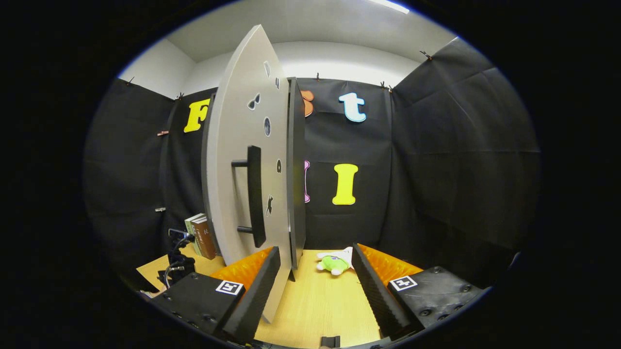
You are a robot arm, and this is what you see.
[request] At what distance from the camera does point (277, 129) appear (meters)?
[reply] Approximately 0.357 meters
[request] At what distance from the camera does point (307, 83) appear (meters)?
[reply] Approximately 0.965 meters
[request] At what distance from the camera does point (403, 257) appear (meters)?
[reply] Approximately 0.777 meters
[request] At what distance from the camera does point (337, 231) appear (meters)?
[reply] Approximately 1.035 meters
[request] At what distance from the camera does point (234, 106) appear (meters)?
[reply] Approximately 0.154 meters
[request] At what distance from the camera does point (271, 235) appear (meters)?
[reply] Approximately 0.309 meters
